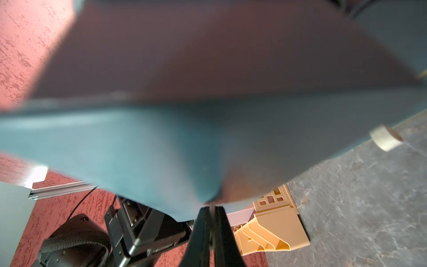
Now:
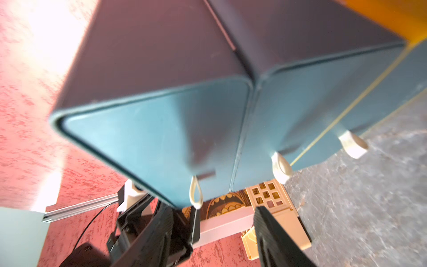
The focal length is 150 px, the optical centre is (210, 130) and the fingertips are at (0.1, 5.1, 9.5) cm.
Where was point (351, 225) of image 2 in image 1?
[360, 224]
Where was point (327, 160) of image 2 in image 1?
[341, 155]
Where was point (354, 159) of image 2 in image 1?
[374, 154]
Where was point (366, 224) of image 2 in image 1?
[378, 223]
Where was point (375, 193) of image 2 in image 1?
[394, 191]
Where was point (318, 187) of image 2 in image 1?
[326, 184]
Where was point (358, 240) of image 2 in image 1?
[365, 239]
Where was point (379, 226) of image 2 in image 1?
[394, 225]
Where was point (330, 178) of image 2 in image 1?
[341, 174]
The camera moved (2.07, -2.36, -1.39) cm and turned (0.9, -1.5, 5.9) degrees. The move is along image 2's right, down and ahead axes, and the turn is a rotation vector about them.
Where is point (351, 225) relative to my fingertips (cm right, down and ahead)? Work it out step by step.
Match in image 1: (360, 224)
Lens distortion: small
With the camera's turn undone = (360, 224) rotated by (-0.9, 1.5, -5.9) degrees = (379, 213)
Parallax in x = 379 - 351 = 28 px
Pixels from centre = 379 - 210 = 169 px
Depth = (focal length · move right - pixels from centre · move ahead) / parallax = (150 · 2.07 - 169 · (-1.39)) / 28 = (310.5 - (-234.91)) / 28 = 545.41 / 28 = 19.5 cm
Right of the camera ≈ 18.5 cm
Down from the camera ≈ 11.6 cm
Offset = (right, down, depth) - fingertips = (18.5, 11.6, 19.5) - (0.1, 5.1, 9.5) = (18.4, 6.5, 10.0) cm
Would closing now pinch that exact spot? no
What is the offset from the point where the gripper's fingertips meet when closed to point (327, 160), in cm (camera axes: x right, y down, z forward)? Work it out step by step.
Match in image 1: (341, 155)
Lens distortion: small
With the camera's turn undone = (341, 155) rotated by (-0.9, 1.5, -5.9) degrees = (350, 144)
Parallax in x = 350 - 327 = 23 px
Pixels from centre = 350 - 210 = 140 px
Depth = (focal length · move right - pixels from centre · move ahead) / parallax = (150 · 2.07 - 140 · (-1.39)) / 23 = (310.5 - (-194.6)) / 23 = 505.1 / 23 = 22.0 cm
Right of the camera ≈ 17.2 cm
Down from the camera ≈ 4.1 cm
Offset = (right, down, depth) - fingertips = (17.2, 4.1, 22.0) - (0.1, 5.1, 9.5) = (17.1, -1.0, 12.5) cm
Would closing now pinch that exact spot? no
